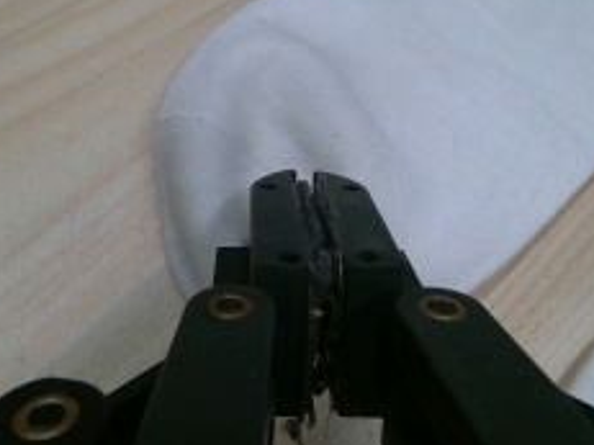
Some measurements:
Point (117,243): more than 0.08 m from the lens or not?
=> yes
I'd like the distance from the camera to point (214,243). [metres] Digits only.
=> 0.099
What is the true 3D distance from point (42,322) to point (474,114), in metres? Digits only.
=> 0.107
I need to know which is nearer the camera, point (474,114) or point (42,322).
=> point (42,322)
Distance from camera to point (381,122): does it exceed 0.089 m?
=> yes
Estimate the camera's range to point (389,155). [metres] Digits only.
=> 0.128
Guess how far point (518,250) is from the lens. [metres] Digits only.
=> 0.124
